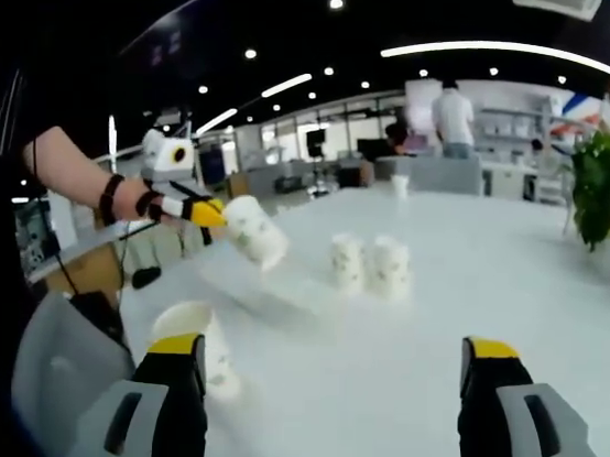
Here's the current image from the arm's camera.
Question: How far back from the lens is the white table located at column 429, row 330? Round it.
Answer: 25 centimeters

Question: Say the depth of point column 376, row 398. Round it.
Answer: 18 centimeters

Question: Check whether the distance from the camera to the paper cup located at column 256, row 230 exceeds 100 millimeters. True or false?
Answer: true

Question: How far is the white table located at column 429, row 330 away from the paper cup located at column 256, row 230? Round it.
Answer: 25 centimeters

